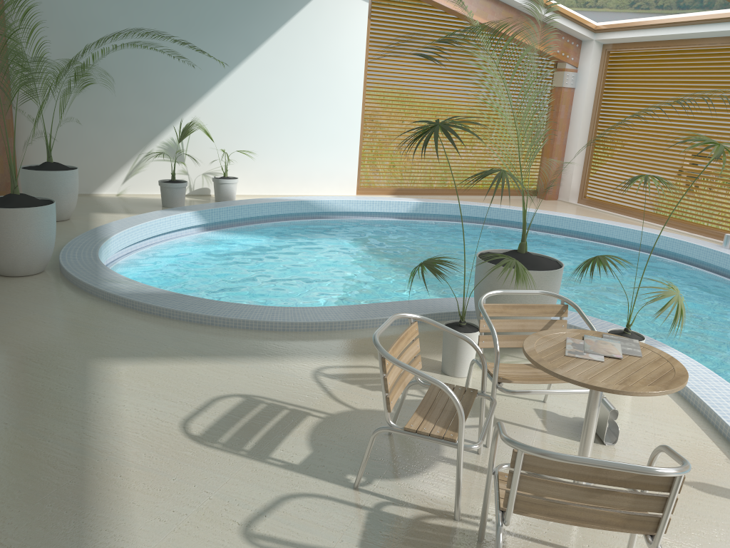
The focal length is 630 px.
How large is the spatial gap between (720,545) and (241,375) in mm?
2719

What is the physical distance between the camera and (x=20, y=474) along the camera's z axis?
2.89 meters

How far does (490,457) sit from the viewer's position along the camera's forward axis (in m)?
2.53

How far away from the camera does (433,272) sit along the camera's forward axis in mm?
4093

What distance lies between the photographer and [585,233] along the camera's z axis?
10425 mm

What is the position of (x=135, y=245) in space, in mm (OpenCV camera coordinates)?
(-2844, -349, 7845)

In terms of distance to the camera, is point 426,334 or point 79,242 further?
point 79,242

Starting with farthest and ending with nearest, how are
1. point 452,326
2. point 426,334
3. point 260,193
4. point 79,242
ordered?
point 260,193, point 79,242, point 426,334, point 452,326

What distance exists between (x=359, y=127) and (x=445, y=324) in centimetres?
746

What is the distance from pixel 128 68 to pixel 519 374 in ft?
27.2

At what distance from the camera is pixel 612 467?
76.9 inches

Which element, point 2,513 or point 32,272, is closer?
point 2,513

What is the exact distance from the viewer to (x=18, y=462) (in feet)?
9.78

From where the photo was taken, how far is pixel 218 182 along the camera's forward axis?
9.87 meters

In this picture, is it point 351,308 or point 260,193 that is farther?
point 260,193

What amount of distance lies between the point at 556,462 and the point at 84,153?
9277 mm

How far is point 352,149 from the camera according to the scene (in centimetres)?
1120

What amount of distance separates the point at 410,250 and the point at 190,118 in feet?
13.8

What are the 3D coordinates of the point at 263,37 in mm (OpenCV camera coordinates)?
(-1623, -3776, 10102)

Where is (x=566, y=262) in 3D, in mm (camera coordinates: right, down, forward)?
(2800, -164, 8790)

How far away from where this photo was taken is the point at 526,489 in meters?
2.15

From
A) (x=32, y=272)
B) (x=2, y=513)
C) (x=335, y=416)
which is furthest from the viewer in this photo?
(x=32, y=272)

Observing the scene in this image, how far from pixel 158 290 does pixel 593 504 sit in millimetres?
4120
